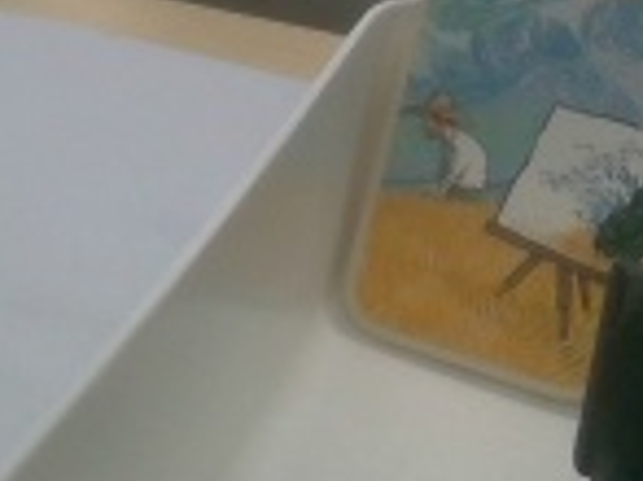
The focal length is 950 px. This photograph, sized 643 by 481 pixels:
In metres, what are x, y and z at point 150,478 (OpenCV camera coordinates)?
(-0.036, 0.050, 0.198)

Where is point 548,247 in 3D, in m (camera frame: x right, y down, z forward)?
(0.059, 0.002, 0.283)

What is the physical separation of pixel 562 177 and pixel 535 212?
0.038 feet

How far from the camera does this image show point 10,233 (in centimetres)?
33.3

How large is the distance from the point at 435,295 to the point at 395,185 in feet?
0.112

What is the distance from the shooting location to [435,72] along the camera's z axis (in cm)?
28.3

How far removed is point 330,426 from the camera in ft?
0.917

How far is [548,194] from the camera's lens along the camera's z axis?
0.281 metres

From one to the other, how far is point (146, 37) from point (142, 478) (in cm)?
37.1

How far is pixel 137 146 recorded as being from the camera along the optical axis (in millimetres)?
393

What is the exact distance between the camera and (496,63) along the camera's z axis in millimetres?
277

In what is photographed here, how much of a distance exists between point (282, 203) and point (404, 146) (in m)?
0.068

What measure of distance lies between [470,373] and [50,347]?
0.126 metres

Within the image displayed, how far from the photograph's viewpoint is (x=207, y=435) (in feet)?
0.747

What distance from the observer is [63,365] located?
28.4 cm

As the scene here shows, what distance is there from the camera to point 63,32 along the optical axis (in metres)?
0.471

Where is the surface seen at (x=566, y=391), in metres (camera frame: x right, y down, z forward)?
(0.066, 0.042, 0.292)
